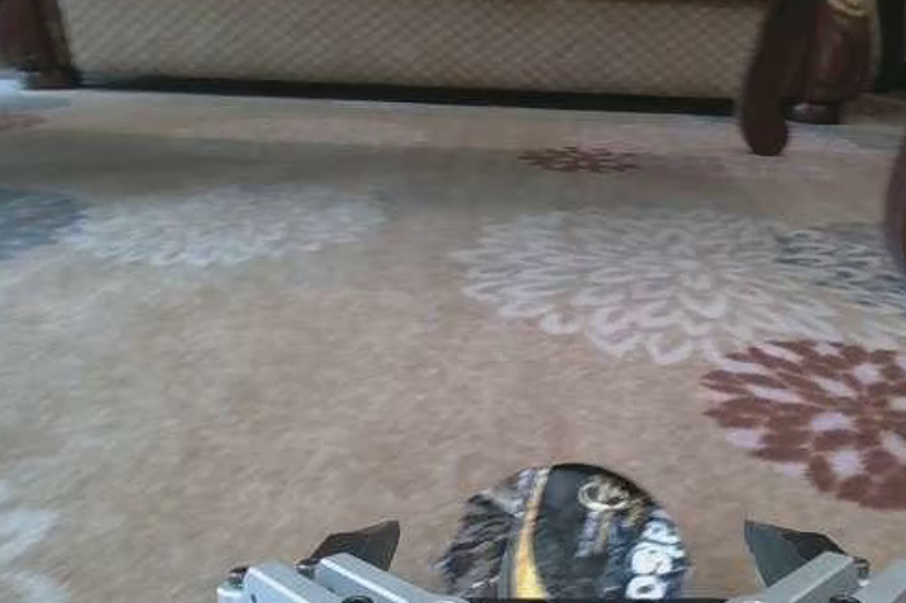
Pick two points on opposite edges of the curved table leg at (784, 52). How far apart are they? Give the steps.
Actual span ~ 8.4 cm
Edge pixels: (758, 45), (804, 58)
Apparent span = sqrt((804 - 758)**2 + (58 - 45)**2) = 48 px
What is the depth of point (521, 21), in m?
1.61
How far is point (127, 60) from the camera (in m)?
1.69
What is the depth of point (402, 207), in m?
0.87
